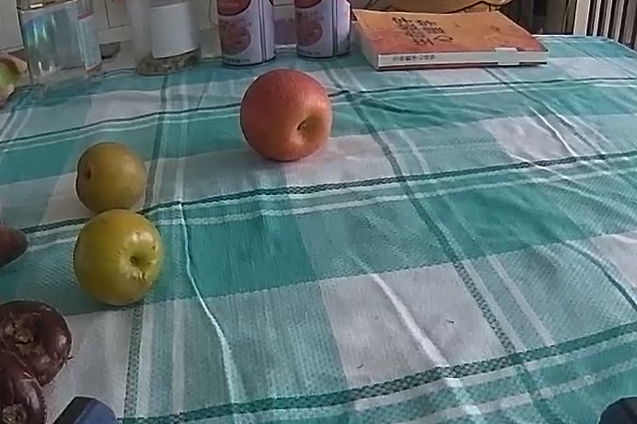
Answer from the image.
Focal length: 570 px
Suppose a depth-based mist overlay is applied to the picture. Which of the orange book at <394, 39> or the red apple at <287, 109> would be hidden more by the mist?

the orange book

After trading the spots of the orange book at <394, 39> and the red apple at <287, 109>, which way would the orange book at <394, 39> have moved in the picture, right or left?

left

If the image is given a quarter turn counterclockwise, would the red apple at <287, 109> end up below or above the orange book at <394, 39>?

below

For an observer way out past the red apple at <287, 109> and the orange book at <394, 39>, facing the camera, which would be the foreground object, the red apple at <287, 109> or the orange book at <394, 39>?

the orange book

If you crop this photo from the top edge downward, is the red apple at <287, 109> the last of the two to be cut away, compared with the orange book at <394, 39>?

yes

